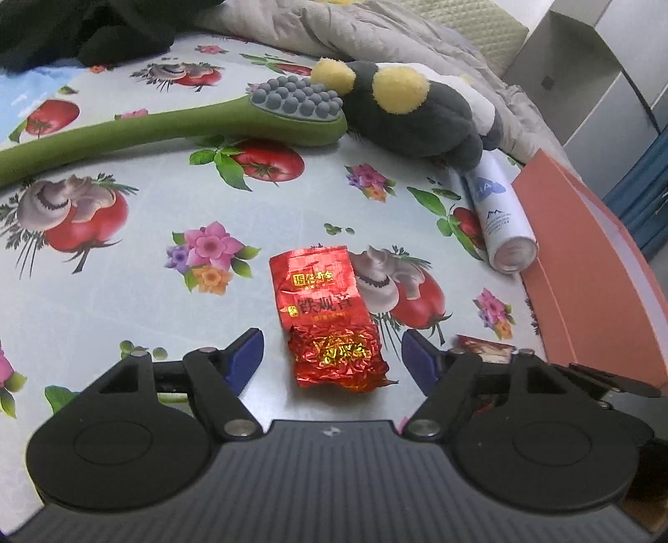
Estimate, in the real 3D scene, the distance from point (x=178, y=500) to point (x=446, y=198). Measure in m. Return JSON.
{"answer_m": 0.382}
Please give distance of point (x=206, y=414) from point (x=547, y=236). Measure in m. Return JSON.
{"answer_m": 0.376}
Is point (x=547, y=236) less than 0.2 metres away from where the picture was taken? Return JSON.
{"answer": false}
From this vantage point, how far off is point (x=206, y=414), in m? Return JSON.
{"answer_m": 0.064}
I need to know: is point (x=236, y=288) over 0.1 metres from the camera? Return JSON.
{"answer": true}
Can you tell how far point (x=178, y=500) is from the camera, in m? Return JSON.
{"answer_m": 0.036}
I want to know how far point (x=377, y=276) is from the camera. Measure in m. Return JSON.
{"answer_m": 0.235}
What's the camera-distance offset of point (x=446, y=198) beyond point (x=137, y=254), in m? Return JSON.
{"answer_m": 0.194}
